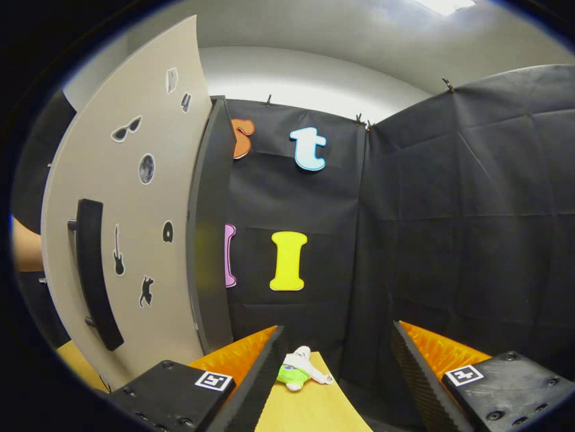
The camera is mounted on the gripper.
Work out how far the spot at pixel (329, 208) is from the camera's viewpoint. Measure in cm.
104.7 cm
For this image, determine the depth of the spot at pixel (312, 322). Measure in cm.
99.4 cm
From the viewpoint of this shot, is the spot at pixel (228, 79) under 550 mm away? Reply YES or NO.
NO
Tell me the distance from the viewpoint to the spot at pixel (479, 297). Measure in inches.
15.4 in
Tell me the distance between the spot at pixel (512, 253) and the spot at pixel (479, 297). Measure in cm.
18.0 cm
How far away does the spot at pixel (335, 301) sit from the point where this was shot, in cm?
102.3 cm
